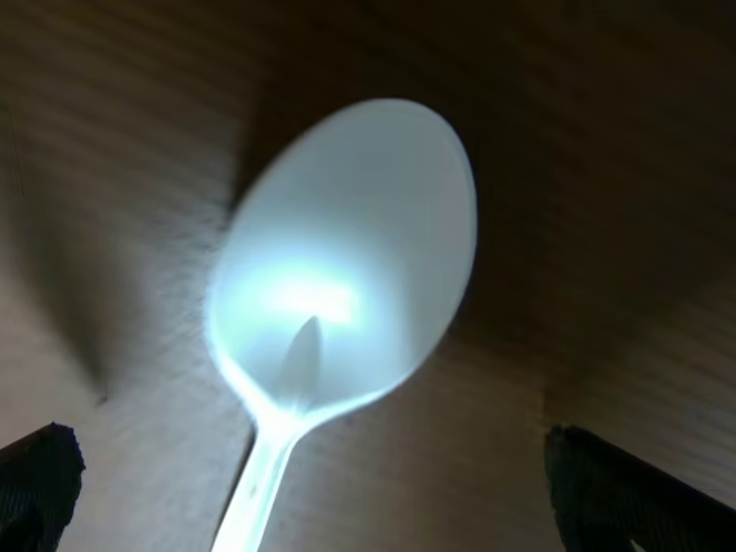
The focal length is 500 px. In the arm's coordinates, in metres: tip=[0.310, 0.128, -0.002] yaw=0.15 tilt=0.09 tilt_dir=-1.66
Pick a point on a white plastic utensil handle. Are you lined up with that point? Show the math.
White plastic utensil handle: pixel (250, 505)
Going straight down, the gripper lands at: (304, 426)
Error right in the image ≈ -0.013 m
Error up in the image ≈ -0.033 m
Image right, in the arm's axes = (cos(yaw), sin(yaw)) = (cos(0.15), sin(0.15)) = (0.989, 0.149)
Image up, in the arm's axes = (-sin(yaw), cos(yaw)) = (-0.149, 0.989)
Move = error right × image right + error up × image up = -0.013 × (0.989, 0.149) + (-0.033) × (-0.149, 0.989) = (-0.008, -0.035) m
Target = tip + move = (0.310, 0.128) + (-0.008, -0.035) = (0.302, 0.093) m
Length of the move = √((-0.008)² + (-0.035)²) = 0.036 m
Lined up (within 0.02 m)? 0.036 ≥ 0.02, so no
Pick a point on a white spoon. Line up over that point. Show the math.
White spoon: pixel (342, 270)
Going straight down, the gripper lands at: (304, 426)
Error right in the image ≈ 0.006 m
Error up in the image ≈ 0.038 m
Image right, in the arm's axes = (cos(yaw), sin(yaw)) = (cos(0.15), sin(0.15)) = (0.989, 0.149)
Image up, in the arm's axes = (-sin(yaw), cos(yaw)) = (-0.149, 0.989)
Move = error right × image right + error up × image up = 0.006 × (0.989, 0.149) + 0.038 × (-0.149, 0.989) = (0.000, 0.038) m
Target = tip + move = (0.310, 0.128) + (0.000, 0.038) = (0.310, 0.166) m
Length of the move = √(0.000² + 0.038²) = 0.038 m
Lined up to begin with (within 0.02 m)? 0.038 ≥ 0.02, so no
